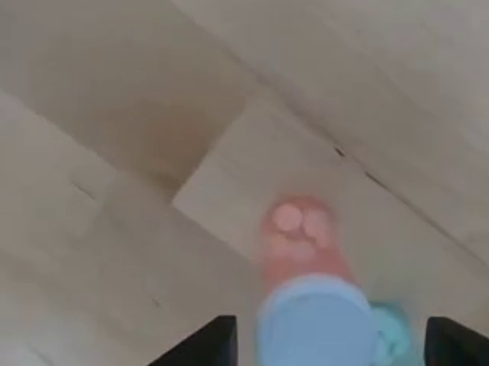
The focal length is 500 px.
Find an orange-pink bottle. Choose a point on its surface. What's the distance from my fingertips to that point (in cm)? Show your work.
Where the fingertips would meet: at (342, 330), depth ≈ 10.9 cm
Orange-pink bottle: at (316, 329), depth ≈ 10.6 cm
Ahead = object depth - fingertip depth = 10.6 - 10.9 = -0.3 cm
Right of the fingertips ≈ -0.6 cm
Down from the fingertips ≈ -0.1 cm
Straight-line distance = √(ahead² + right² + down²) = √((-0.3)² + (-0.6)² + (-0.1)²) = 0.7 cm
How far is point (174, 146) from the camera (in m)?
0.146
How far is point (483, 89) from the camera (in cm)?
14.3
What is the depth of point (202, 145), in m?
0.146
